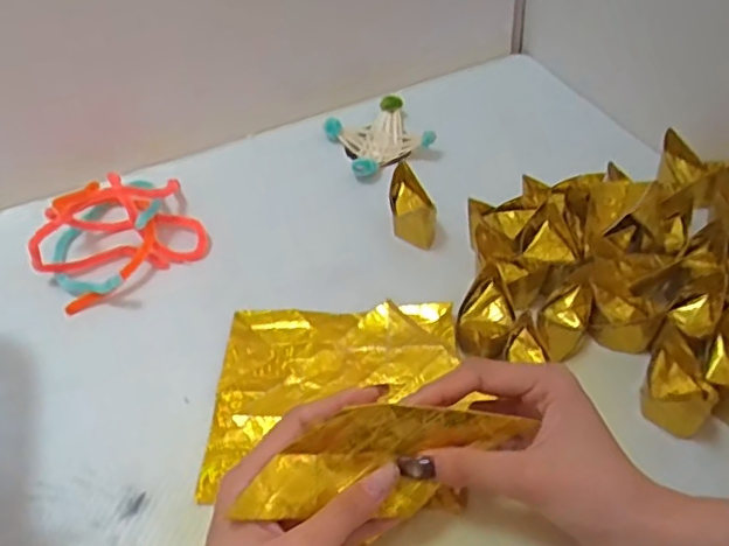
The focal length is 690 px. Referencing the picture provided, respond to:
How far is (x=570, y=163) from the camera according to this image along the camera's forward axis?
63.7 cm

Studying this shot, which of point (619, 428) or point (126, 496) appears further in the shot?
point (619, 428)

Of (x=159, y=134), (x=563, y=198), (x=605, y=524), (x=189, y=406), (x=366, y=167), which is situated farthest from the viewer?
(x=159, y=134)

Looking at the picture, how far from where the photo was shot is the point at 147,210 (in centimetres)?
51.4

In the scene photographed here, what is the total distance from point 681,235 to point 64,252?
0.46 meters

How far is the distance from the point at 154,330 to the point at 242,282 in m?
0.07

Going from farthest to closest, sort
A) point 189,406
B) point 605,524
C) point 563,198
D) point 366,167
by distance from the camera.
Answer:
1. point 366,167
2. point 563,198
3. point 189,406
4. point 605,524

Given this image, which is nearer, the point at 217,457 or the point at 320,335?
the point at 217,457

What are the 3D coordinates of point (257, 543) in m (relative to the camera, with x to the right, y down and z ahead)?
(-0.047, 0.119, 0.302)

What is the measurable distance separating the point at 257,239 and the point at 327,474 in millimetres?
253

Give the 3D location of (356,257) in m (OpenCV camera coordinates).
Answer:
(-0.006, -0.012, 0.521)

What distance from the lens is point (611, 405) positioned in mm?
431

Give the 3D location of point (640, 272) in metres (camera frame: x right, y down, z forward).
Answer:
(0.188, 0.000, 0.467)

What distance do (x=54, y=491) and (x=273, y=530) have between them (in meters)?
0.16

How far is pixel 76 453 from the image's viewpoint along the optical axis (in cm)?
41.2

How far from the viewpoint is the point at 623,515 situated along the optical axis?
310 millimetres

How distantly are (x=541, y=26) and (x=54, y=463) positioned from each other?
1.864 ft

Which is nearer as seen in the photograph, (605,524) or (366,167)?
(605,524)

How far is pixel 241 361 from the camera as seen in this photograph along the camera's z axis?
1.460 ft

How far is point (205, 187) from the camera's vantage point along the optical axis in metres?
0.58

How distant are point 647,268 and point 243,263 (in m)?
0.29

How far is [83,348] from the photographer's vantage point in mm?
465

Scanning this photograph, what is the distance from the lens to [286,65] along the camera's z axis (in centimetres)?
67.4
